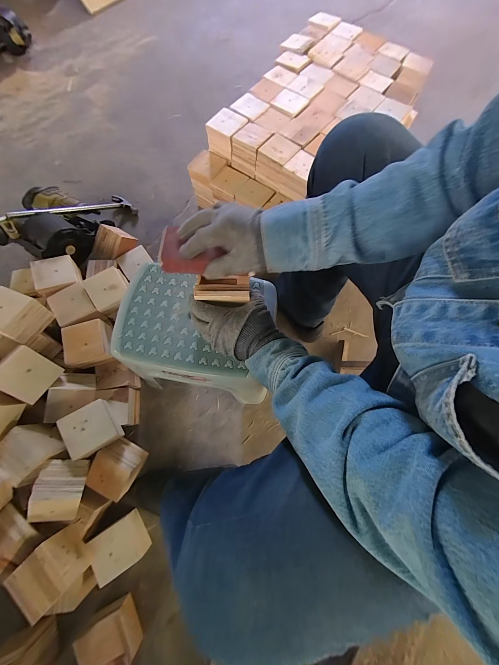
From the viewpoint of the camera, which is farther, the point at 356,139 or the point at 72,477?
the point at 72,477

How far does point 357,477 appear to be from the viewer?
0.710ft

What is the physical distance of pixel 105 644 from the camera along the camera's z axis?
0.568 metres

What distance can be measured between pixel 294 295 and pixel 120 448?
1.950 feet

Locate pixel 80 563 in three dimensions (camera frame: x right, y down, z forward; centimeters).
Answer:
(-35.4, 48.6, 53.5)

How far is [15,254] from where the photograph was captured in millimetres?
912

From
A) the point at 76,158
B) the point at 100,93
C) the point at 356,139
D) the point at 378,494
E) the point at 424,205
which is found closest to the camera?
the point at 378,494

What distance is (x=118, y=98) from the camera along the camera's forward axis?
1135 millimetres

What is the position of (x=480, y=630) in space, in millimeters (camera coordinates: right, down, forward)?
(133, 171, 146)

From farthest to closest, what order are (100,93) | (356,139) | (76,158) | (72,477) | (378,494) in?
1. (100,93)
2. (76,158)
3. (72,477)
4. (356,139)
5. (378,494)

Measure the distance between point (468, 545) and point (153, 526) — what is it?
77.0 cm

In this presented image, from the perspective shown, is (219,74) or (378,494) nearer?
(378,494)

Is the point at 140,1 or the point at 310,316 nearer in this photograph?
the point at 310,316

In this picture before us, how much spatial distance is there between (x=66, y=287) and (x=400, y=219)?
0.760 meters

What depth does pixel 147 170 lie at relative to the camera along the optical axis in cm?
100.8

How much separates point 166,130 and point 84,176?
403 mm

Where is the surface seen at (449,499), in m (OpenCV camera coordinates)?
(0.134, 0.112, 0.171)

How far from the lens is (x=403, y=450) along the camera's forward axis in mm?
208

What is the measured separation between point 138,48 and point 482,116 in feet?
5.772

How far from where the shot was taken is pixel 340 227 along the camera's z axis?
1.026ft

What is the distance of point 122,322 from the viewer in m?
0.496

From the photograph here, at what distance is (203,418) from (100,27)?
1.982 meters

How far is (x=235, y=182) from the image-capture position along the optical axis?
0.802m
